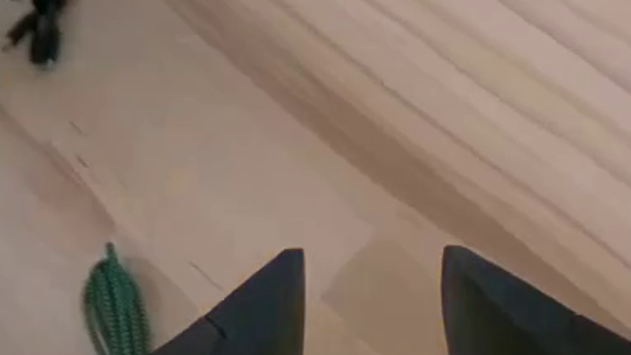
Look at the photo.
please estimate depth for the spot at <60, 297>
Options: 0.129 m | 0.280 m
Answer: 0.280 m
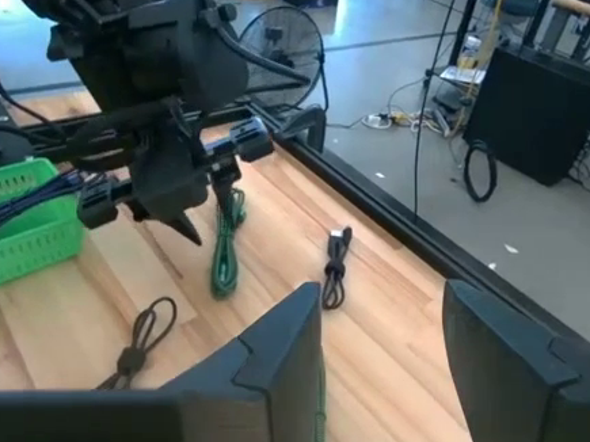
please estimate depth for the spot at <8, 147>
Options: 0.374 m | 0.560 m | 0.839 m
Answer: 0.560 m
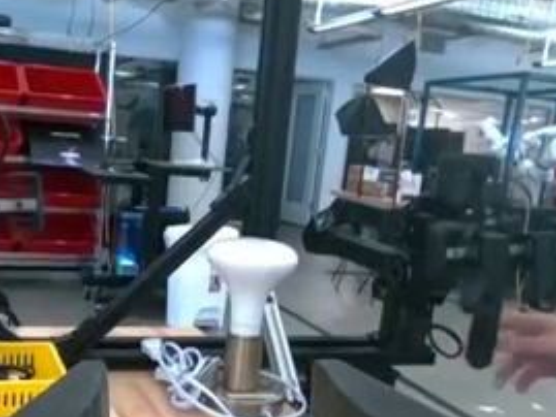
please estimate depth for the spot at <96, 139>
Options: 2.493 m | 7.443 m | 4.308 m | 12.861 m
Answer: 4.308 m
